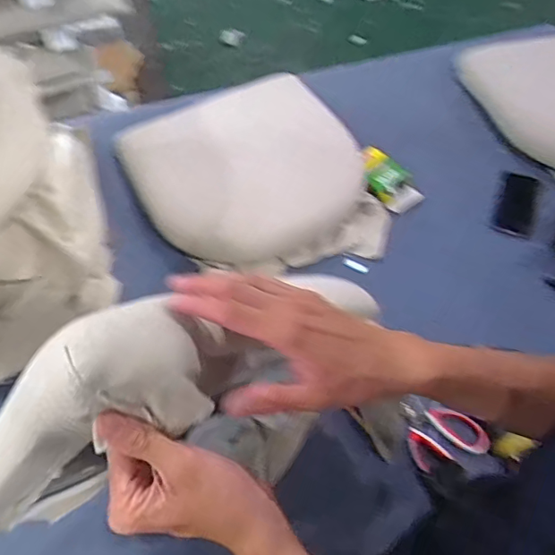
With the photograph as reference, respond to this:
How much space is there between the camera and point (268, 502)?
34.4cm

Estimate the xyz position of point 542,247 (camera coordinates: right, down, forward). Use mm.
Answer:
(483, -55, 924)

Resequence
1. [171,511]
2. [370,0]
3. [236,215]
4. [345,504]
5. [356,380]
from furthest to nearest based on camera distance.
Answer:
[370,0] > [236,215] > [345,504] > [356,380] > [171,511]

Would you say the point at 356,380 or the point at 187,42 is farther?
the point at 187,42

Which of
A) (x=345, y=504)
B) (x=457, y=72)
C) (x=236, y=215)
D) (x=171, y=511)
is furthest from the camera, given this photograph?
(x=457, y=72)

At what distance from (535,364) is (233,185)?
0.656 metres

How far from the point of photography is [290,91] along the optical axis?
110.2cm

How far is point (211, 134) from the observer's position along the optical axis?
1.012 metres

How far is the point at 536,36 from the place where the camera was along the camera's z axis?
3.781 ft

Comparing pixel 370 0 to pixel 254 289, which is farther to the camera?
pixel 370 0

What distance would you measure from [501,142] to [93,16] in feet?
3.968

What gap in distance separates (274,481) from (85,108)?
1471mm

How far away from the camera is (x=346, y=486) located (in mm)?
748

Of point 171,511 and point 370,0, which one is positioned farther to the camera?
point 370,0

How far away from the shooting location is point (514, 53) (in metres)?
1.121

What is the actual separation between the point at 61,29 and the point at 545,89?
1332 millimetres

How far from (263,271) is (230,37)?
2.023 metres

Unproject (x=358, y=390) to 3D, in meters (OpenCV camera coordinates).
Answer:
(0.057, 0.079, 0.354)

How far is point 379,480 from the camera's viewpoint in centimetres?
74.7

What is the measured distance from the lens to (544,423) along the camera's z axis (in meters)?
0.441

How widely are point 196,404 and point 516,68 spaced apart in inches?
44.44

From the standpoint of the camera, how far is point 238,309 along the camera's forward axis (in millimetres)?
348

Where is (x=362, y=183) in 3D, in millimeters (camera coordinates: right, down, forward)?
(173, -191, 1024)
